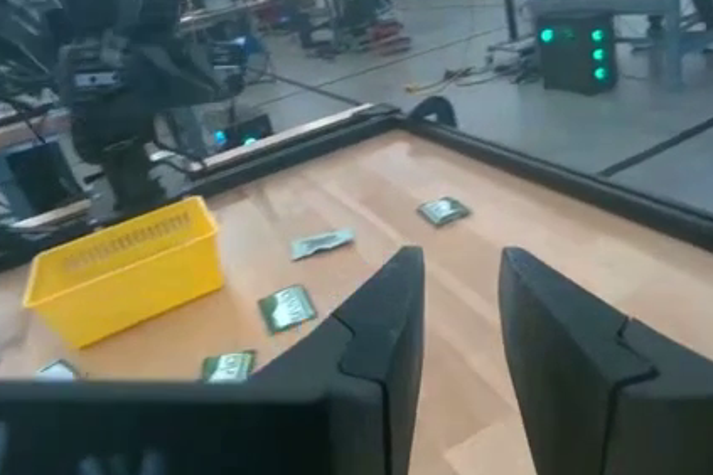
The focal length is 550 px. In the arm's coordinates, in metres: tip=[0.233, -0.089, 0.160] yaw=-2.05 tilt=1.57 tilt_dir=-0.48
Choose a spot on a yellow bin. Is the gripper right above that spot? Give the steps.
Yellow bin: at (130, 272)
Spot straight below the gripper: below the picture
Gap right in the picture ~ -0.263 m
Gap up in the picture ~ 0.288 m
Picture right, in the arm's axes = (cos(yaw), sin(yaw)) = (cos(-2.05), sin(-2.05)) = (-0.461, -0.887)
Picture up, in the arm's axes = (-sin(yaw), cos(yaw)) = (0.887, -0.461)
Move = gap right * picture right + gap up * picture up = -0.263 * (-0.461, -0.887) + 0.288 * (0.887, -0.461) = (0.377, 0.101) m
Target = tip + move = (0.233, -0.089) + (0.377, 0.101) = (0.610, 0.012) m
Distance to move = sqrt(0.377**2 + 0.101**2) = 0.390 m
Lined up (within 0.02 m)? 0.390 >= 0.02, so no
